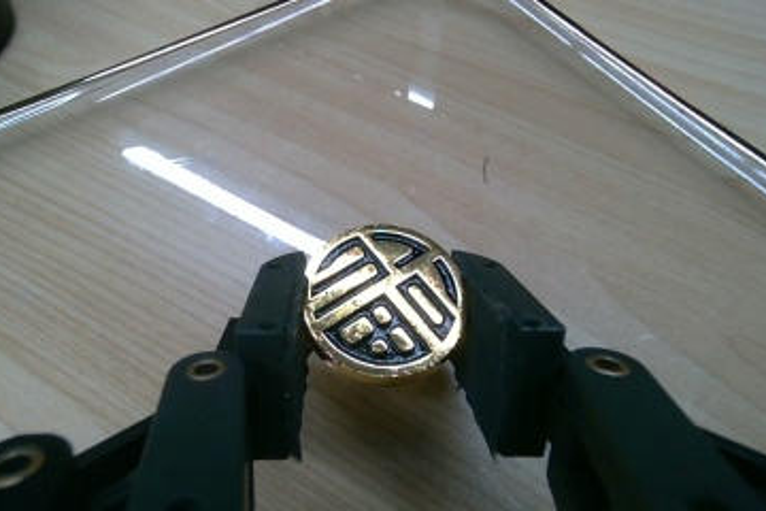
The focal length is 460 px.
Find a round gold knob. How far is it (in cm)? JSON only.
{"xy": [384, 303], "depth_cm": 8.6}
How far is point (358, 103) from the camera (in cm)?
16.1
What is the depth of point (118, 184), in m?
0.144
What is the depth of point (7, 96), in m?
0.165
